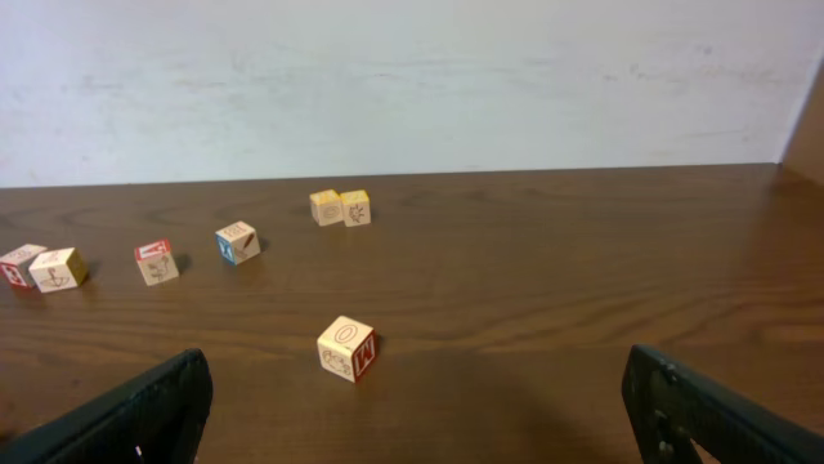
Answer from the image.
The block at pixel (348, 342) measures 42 mm across.
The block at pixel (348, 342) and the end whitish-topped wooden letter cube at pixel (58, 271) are 303 mm apart.
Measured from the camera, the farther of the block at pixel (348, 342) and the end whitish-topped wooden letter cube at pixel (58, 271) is the end whitish-topped wooden letter cube.
